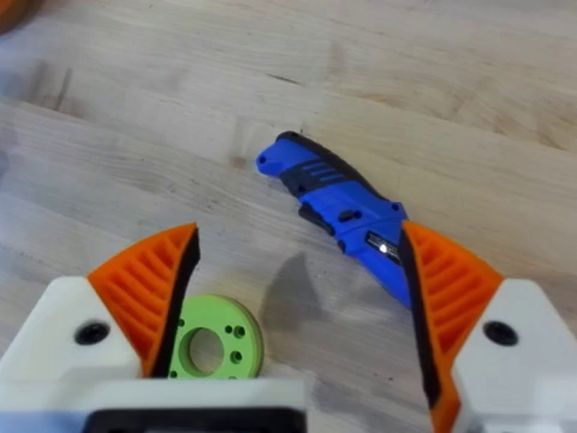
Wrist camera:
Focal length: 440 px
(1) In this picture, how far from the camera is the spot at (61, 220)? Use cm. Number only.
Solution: 34.8
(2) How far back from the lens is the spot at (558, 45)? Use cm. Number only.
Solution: 30.1
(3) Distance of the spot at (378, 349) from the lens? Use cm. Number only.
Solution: 28.9
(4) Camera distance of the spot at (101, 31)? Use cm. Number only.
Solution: 36.5
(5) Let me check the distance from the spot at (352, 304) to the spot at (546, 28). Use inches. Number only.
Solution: 9.2
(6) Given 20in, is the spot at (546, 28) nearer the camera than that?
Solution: Yep.
